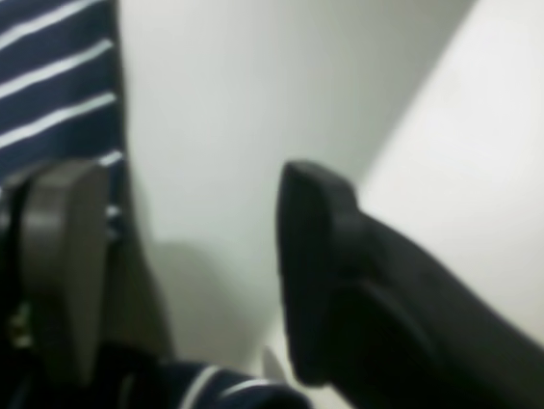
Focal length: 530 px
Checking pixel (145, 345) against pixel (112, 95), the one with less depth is pixel (145, 345).
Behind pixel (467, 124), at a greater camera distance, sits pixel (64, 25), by 4 centimeters.
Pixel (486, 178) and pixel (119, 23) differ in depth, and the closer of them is pixel (486, 178).
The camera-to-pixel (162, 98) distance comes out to 21 centimeters.
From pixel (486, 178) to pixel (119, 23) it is 16 centimeters.
